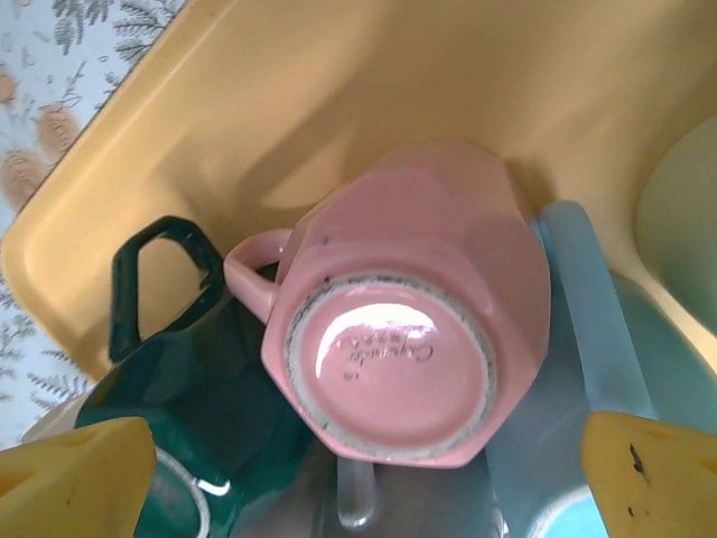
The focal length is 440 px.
The estimated distance from point x=37, y=196 to the yellow tray at pixel x=337, y=89 is 17 cm.
In camera coordinates, the yellow tray at pixel x=337, y=89 has a depth of 18 cm.
Seen from the camera, the pink mug at pixel x=404, y=324 lies at a depth of 9 cm.
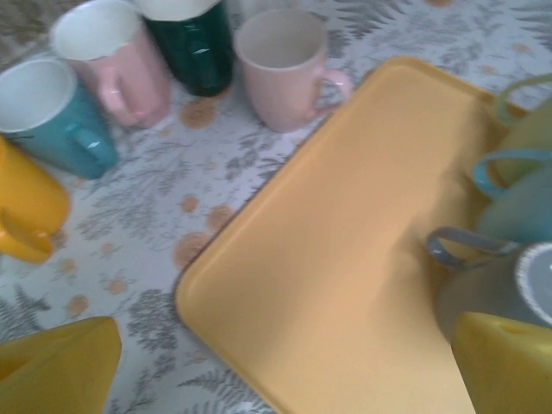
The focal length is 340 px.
The estimated distance from the pale pink mug at pixel x=285, y=69 to the grey mug at pixel x=491, y=285 is 22 cm.
In camera coordinates, the grey mug at pixel x=491, y=285 has a depth of 21 cm.
Seen from the camera, point x=399, y=26 lies at a depth of 44 cm.
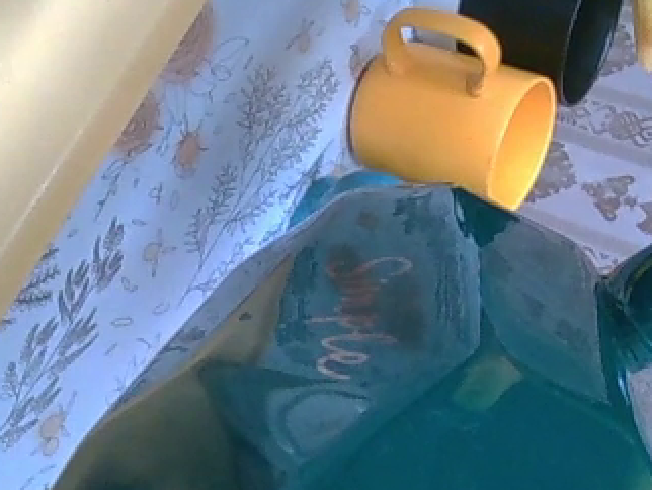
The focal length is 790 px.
The estimated distance from point x=165, y=432 to point x=391, y=102 is 39 cm.
In camera coordinates, point x=537, y=63 has a depth of 44 cm.
Seen from the camera, point x=618, y=460 lies at a depth of 7 cm.
